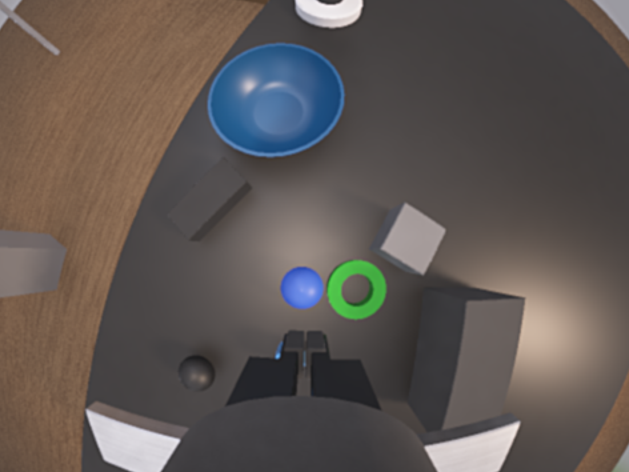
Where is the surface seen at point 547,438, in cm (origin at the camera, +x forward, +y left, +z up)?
(27.8, -41.3, -34.9)

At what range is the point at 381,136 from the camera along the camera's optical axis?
0.29 meters

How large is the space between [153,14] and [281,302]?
1846 mm

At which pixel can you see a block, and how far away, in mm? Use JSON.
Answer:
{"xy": [408, 239], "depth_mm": 238}

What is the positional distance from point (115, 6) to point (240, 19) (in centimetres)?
107.3

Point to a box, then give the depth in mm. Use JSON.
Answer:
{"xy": [464, 355], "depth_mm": 193}

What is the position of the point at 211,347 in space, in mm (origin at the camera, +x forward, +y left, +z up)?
(273, 111, -120)

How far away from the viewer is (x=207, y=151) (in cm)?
28.4

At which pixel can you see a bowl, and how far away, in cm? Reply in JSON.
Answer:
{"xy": [276, 100], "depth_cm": 28.5}

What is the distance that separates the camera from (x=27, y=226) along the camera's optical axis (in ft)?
3.30

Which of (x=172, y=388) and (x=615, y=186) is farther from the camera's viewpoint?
(x=615, y=186)

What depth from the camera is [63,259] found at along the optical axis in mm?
1001

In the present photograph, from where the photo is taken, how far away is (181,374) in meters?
0.23

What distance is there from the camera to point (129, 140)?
3.457ft

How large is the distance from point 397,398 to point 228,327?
0.21 m

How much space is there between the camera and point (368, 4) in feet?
0.99

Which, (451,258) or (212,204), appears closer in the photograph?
(212,204)

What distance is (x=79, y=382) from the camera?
0.98 m

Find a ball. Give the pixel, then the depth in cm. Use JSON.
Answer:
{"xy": [301, 287], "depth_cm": 24.0}

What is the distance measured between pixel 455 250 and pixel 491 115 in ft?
0.63

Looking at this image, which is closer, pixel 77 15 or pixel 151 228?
pixel 151 228
